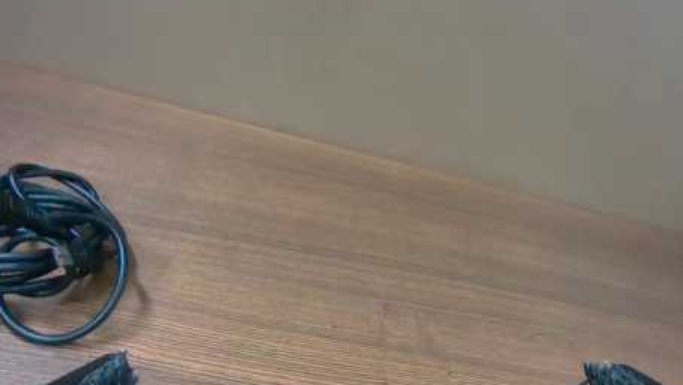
I'd like the distance from the camera to the spot at (33, 352). Report lengths in centimeters.
27.8 cm.

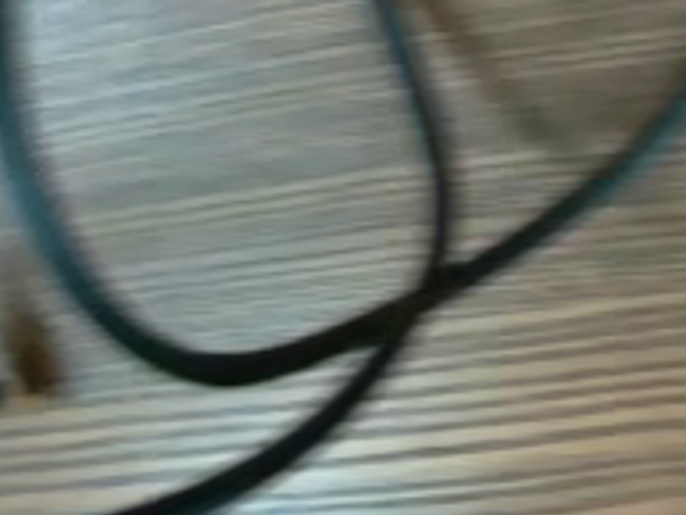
I'd like the distance from the camera to the spot at (266, 277). Report lengths in centimeters.
25.1 cm.

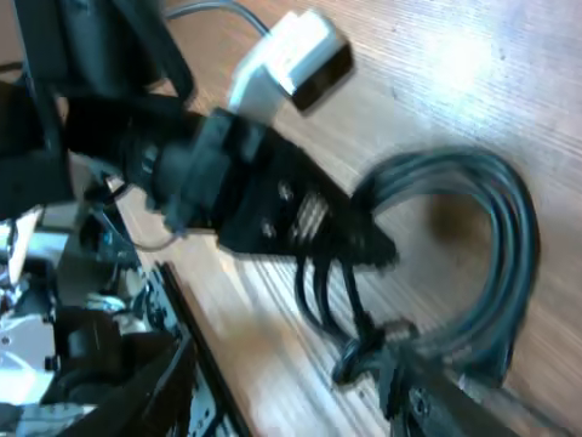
I'd like the distance from the camera to the spot at (528, 111). Report lengths in centimeters.
24.5 cm.

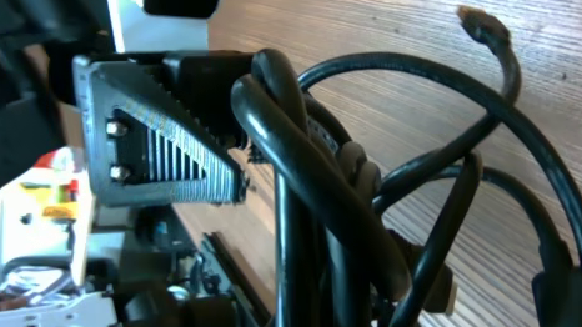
I'd like the distance from the camera to the spot at (498, 4). Report lengths in centimeters.
26.9 cm.

